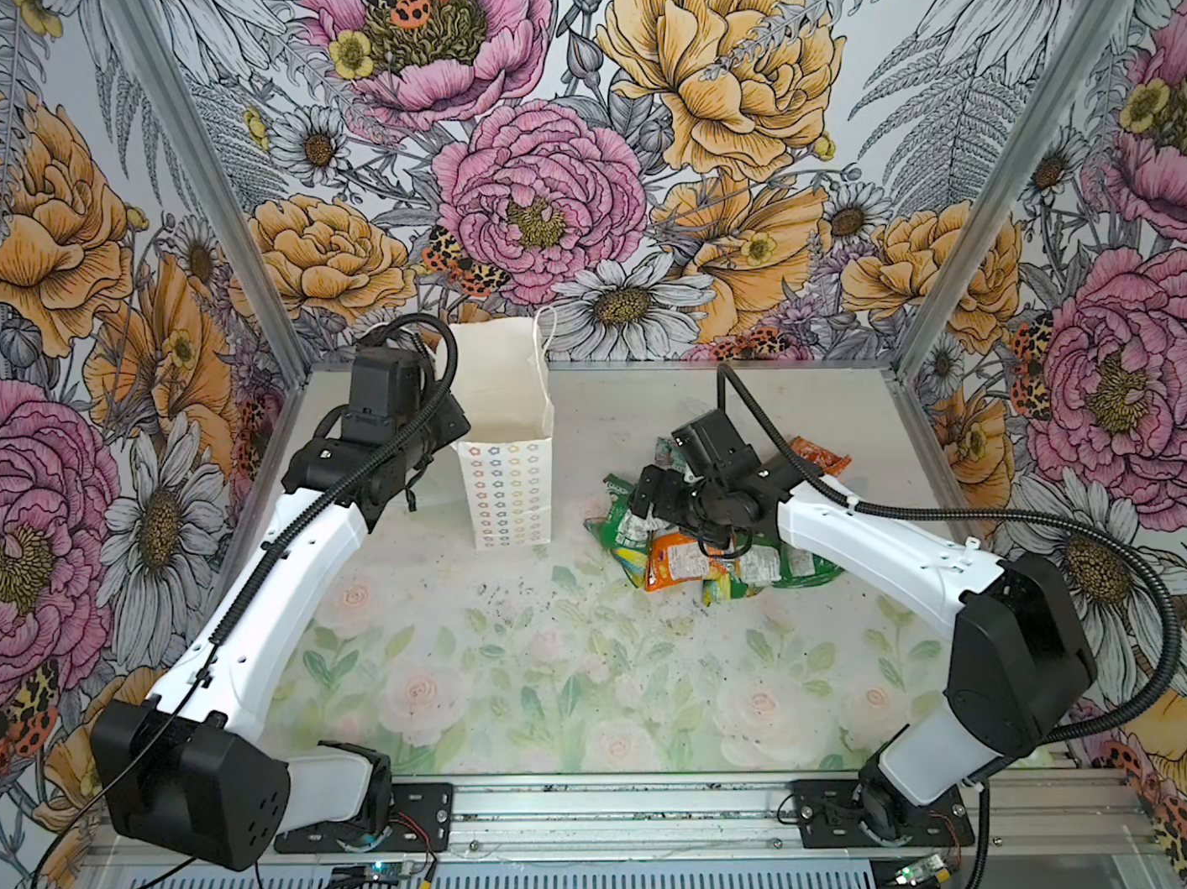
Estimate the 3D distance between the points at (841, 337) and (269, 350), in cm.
108.6
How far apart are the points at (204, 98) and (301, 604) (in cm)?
78.6
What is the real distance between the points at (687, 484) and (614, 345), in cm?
50.8
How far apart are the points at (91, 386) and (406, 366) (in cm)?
43.8
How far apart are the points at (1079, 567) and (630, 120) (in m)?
0.87
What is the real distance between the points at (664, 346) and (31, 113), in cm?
95.7
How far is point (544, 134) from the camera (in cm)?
93.3
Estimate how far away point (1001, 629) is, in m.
0.44
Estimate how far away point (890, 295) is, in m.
1.16
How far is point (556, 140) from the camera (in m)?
0.94
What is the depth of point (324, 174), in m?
0.98
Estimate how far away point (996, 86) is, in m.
0.89
